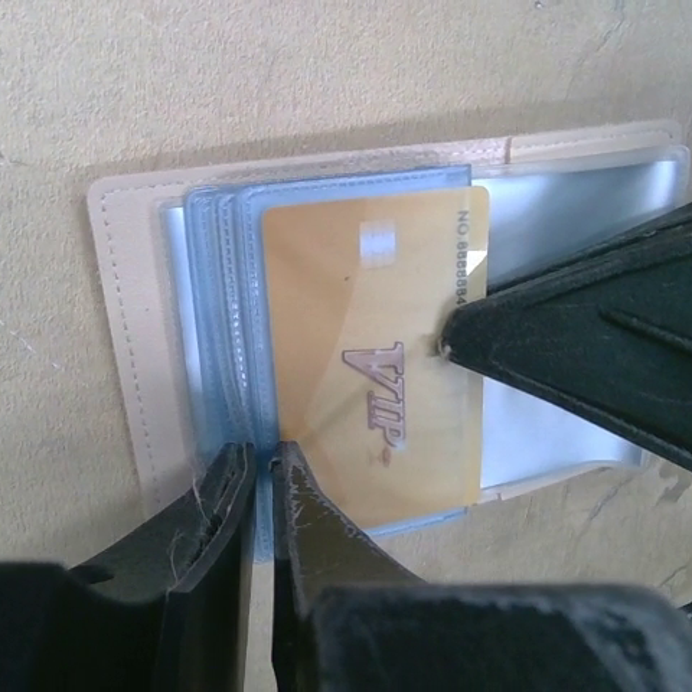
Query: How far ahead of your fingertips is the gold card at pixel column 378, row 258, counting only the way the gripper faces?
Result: Looks like 3.0 cm.
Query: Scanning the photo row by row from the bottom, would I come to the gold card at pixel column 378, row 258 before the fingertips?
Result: No.
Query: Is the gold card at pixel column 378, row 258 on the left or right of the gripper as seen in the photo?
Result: Right for the gold card at pixel column 378, row 258.
